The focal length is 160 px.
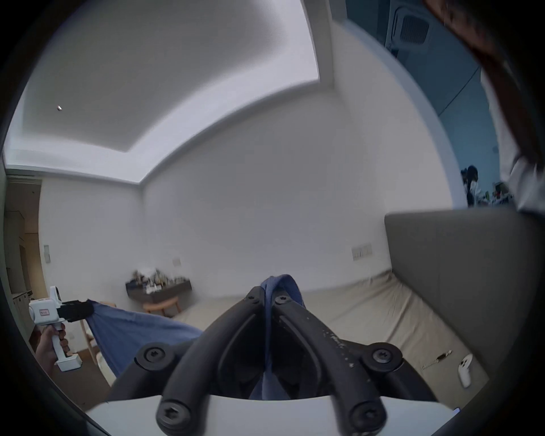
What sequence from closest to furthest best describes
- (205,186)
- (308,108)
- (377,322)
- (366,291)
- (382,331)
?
(382,331) → (377,322) → (366,291) → (308,108) → (205,186)

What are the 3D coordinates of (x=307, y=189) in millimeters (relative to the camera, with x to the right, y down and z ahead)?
(307, -255, 1383)

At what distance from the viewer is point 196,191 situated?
1799 mm

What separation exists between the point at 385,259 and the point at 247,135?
1.81m

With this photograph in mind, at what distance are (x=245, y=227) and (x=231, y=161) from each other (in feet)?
2.37

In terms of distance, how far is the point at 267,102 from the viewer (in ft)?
4.59

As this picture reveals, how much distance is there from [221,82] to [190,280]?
2.39 meters

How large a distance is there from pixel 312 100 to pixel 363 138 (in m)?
0.66

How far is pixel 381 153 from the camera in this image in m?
0.95

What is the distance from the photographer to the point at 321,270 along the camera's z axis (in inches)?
52.78

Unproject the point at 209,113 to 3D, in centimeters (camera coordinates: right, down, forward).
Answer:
(-79.5, -132.3, 166.7)

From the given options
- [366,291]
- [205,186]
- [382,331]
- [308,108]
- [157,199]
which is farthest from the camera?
[157,199]

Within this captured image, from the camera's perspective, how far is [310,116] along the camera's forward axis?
4.459ft

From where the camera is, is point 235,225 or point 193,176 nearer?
point 235,225

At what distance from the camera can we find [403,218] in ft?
2.58

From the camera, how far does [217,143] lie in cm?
170.7

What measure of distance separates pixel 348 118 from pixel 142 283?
3.15 metres

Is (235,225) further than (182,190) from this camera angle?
No

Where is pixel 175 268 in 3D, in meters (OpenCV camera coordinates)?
(-1.358, 0.697, 1.934)

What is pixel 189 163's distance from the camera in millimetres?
1856

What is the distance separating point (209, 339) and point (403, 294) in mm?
1195

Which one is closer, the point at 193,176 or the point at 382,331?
the point at 382,331

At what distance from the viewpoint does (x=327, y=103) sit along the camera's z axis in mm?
1300
